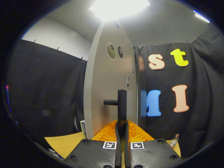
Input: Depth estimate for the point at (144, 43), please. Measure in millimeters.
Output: 1522 millimeters
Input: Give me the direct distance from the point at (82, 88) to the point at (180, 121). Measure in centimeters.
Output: 134.1 centimeters
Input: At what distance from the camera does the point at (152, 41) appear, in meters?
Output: 1.404 meters
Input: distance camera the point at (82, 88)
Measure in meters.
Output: 1.167 meters
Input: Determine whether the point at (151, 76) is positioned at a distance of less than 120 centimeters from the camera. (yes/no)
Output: yes
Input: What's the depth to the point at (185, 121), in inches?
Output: 17.6 inches
